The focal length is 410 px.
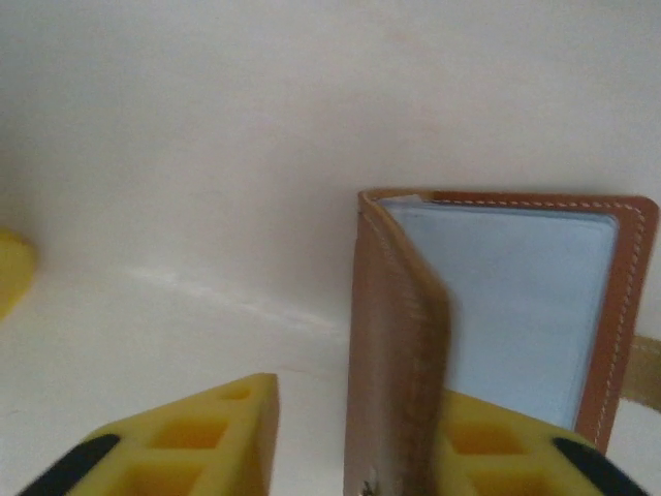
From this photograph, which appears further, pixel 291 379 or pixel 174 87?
pixel 291 379

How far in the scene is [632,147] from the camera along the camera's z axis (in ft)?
0.372

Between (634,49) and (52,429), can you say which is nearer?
(634,49)

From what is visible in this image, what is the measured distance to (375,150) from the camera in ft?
0.387

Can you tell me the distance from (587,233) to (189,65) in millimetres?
126

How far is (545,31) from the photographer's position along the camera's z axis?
0.351 ft

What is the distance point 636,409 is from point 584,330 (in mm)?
36

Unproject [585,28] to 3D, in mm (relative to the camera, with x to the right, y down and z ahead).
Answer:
(68, -58, 106)

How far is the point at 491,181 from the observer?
0.118 meters

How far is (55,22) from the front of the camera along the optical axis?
114mm

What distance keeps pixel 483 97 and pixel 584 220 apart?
4.7 cm

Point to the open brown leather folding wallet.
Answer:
(398, 341)

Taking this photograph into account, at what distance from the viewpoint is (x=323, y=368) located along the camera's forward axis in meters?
0.136

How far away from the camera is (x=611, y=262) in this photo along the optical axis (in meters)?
0.122

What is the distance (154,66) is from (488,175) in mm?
101

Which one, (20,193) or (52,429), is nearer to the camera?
(20,193)

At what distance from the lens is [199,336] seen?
0.452ft

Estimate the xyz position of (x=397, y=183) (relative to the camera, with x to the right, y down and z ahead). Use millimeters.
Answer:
(20, -19, 120)
